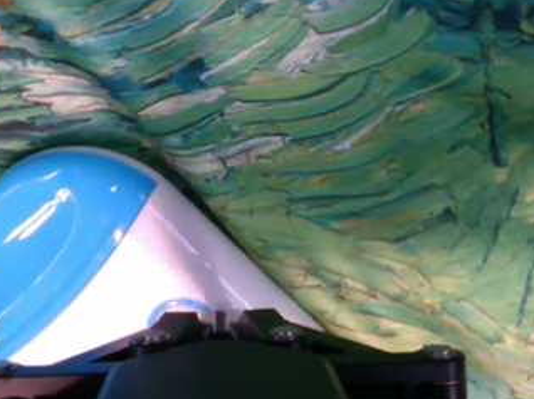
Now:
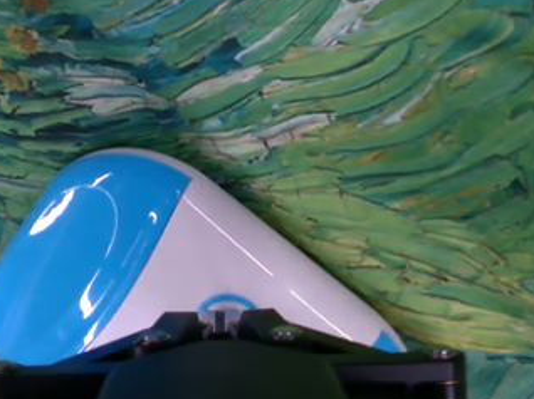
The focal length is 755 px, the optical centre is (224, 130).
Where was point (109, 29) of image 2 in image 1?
[74, 37]
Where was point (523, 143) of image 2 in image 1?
[457, 175]
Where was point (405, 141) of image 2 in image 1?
[352, 167]
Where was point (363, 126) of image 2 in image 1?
[315, 150]
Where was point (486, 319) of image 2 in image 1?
[410, 335]
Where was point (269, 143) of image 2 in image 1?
[227, 163]
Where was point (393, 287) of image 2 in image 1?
[331, 306]
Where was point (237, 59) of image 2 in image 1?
[202, 79]
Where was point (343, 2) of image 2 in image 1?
[310, 33]
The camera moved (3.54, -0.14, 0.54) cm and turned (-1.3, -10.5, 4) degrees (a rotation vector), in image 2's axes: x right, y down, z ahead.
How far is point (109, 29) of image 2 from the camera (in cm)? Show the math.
In image 1: (74, 37)
Lens distortion: small
Without the rotation = (74, 37) rotated by (1.3, 10.5, -4) degrees = (207, 27)
Disparity in x = 207 − 109 = 98 px
Pixels from centre = 207 − 224 = -17 px
Depth = (focal length × move right − pixels from centre × move ahead) / disparity = (755 × 3.54 − (-17) × 0.54) / 98 = (2672.7 − (-9.18)) / 98 = 2681.88 / 98 = 27.4 cm
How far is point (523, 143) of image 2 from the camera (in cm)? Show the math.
In image 1: (457, 175)
Lens distortion: small
Without the rotation = (457, 175) rotated by (1.3, 10.5, -4) degrees = (621, 138)
Disparity in x = 621 − 523 = 98 px
Pixels from centre = 621 − 224 = 397 px
Depth = (focal length × move right − pixels from centre × move ahead) / disparity = (755 × 3.54 − 397 × 0.54) / 98 = (2672.7 − 214.38) / 98 = 2458.32 / 98 = 25.1 cm
